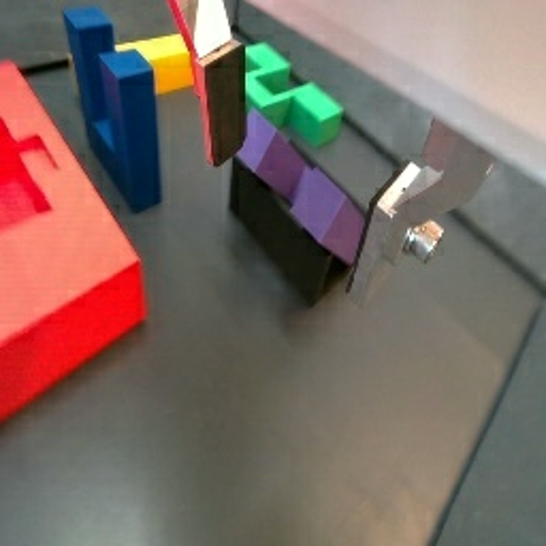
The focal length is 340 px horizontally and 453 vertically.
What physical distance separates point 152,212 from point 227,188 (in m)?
0.081

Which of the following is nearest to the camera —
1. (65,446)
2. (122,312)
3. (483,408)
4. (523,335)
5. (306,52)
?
(65,446)

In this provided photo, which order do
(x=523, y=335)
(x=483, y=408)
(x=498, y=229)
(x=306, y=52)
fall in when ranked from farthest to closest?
(x=306, y=52) → (x=498, y=229) → (x=523, y=335) → (x=483, y=408)

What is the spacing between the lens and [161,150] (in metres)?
0.372

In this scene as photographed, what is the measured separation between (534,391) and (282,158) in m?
0.246

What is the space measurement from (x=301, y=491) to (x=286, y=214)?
0.157 metres

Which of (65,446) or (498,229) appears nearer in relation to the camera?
(65,446)

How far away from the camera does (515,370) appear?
0.299 metres

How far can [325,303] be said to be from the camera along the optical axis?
300 millimetres

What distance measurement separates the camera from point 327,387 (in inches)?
10.15

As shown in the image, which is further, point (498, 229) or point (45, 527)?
point (498, 229)

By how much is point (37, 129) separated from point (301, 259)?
231 millimetres

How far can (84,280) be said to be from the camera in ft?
0.672

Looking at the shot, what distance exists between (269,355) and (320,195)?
0.329 feet

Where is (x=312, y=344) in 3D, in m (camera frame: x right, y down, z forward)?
(0.038, 0.043, 0.276)

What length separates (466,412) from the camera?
268 mm

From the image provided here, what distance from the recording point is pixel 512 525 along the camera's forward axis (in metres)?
0.198

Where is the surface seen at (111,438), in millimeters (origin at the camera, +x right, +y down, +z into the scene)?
(-99, 78, 212)

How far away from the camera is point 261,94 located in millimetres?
416

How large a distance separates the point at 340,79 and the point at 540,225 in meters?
0.288

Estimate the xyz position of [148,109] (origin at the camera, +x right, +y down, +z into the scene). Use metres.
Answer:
(-0.097, -0.102, 0.271)

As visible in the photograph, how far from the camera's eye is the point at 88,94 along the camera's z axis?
304mm
